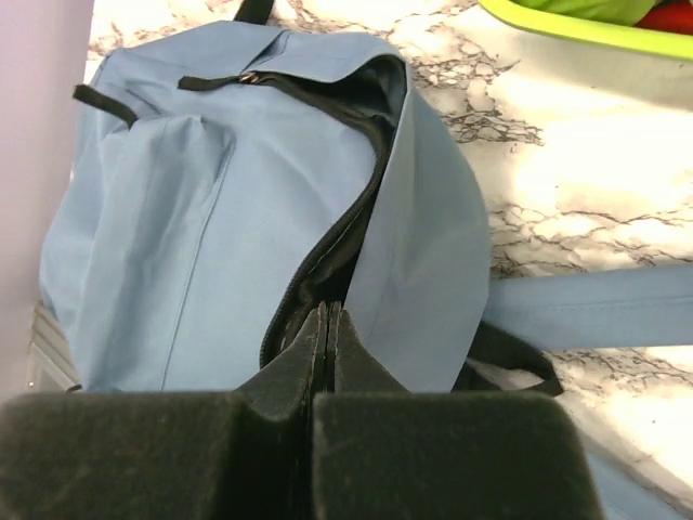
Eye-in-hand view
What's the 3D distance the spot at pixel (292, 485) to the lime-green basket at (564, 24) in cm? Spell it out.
Twenty-two centimetres.
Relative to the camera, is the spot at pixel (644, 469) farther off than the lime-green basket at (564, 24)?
Yes.
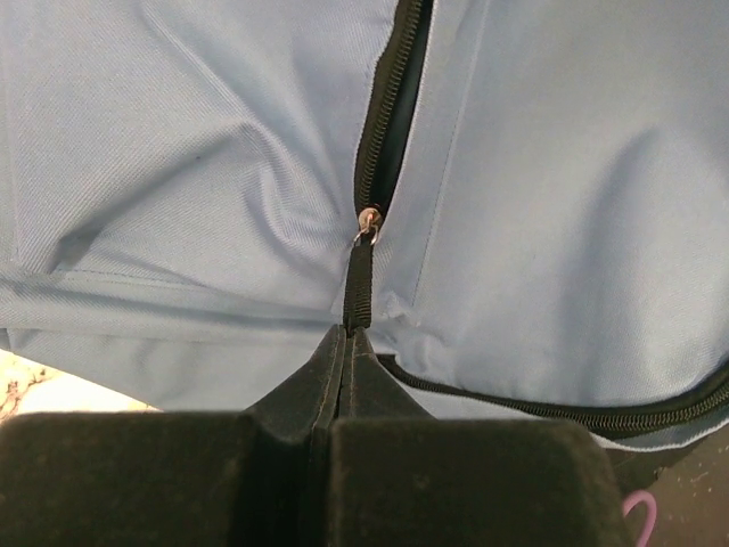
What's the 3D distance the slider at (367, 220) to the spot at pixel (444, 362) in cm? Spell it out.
Nine centimetres.
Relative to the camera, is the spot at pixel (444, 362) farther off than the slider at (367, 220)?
Yes.
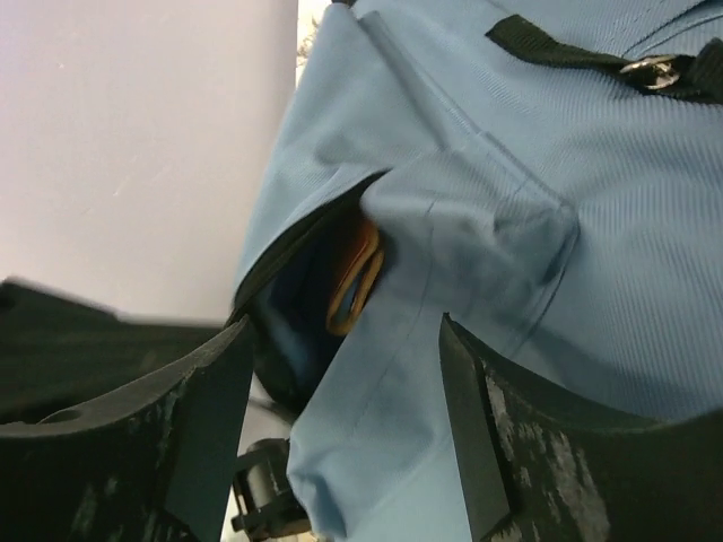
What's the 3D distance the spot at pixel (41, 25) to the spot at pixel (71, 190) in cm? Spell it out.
Seventeen centimetres.
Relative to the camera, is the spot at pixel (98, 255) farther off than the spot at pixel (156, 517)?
Yes.
